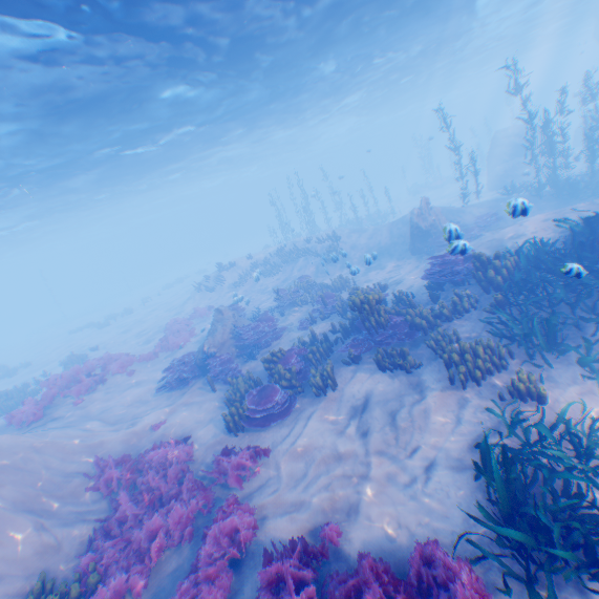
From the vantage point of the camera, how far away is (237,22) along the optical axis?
523 inches

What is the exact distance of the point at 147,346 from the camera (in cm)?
2122

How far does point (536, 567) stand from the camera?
14.8 feet

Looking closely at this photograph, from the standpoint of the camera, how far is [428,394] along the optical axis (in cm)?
834

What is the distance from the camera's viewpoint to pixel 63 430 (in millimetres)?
10658

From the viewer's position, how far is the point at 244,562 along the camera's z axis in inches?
243

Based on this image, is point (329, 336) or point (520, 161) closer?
point (329, 336)

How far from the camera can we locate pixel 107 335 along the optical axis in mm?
28757

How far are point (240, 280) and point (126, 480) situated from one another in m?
19.0

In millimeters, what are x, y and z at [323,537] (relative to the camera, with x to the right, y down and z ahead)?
(421, 4225, 6064)

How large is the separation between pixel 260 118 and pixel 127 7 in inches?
781

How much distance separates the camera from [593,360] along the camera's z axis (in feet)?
22.2

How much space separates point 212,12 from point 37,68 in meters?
6.52

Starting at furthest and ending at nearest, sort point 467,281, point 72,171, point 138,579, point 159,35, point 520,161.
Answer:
point 520,161 > point 72,171 > point 159,35 > point 467,281 > point 138,579

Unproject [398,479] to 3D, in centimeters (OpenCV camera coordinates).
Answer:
(193, 354, 671)

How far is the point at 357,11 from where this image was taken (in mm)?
16119

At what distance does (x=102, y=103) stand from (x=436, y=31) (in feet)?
75.4

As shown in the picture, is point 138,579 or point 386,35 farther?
point 386,35

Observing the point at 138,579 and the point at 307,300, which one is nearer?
the point at 138,579

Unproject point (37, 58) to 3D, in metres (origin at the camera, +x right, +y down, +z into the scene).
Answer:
(-8.82, -8.11, 10.95)

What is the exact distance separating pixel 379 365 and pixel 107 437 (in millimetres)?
8989

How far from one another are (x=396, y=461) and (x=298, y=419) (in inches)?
123

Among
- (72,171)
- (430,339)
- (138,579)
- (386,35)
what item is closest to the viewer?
(138,579)
